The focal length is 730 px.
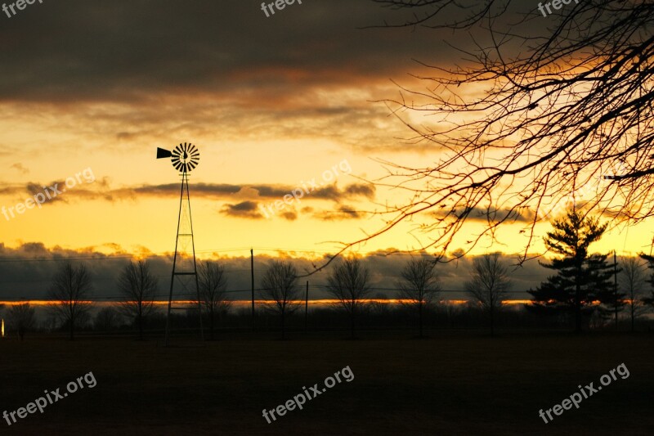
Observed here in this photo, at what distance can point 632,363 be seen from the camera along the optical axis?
34.2 m

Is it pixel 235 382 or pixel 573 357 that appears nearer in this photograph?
pixel 235 382

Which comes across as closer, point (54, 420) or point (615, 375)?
point (54, 420)

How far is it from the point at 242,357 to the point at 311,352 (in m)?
6.40

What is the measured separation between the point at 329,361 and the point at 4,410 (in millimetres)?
16857

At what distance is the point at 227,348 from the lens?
51.9m

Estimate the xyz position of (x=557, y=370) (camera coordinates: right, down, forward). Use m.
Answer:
(9.82, 6.46, 31.05)

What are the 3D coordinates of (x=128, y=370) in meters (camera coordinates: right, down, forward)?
(-8.85, 6.82, 32.59)

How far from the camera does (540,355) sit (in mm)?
41156

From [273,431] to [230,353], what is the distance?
2703 centimetres

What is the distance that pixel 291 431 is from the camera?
1875cm

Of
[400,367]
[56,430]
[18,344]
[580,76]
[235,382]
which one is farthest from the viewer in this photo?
[18,344]

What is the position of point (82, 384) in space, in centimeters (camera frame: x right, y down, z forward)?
(-920, 623, 2744)

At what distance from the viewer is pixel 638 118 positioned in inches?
262

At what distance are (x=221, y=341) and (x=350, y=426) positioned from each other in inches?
1990

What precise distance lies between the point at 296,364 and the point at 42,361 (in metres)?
14.1

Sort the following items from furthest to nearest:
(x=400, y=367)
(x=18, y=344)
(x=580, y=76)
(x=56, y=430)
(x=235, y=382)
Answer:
1. (x=18, y=344)
2. (x=400, y=367)
3. (x=235, y=382)
4. (x=56, y=430)
5. (x=580, y=76)

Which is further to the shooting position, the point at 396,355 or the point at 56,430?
the point at 396,355

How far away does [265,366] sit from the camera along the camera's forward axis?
33844mm

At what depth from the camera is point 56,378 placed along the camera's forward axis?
29.6 metres

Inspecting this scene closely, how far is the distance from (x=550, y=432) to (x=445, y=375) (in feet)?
36.9

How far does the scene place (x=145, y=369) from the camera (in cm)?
3356

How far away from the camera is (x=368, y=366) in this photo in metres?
33.7
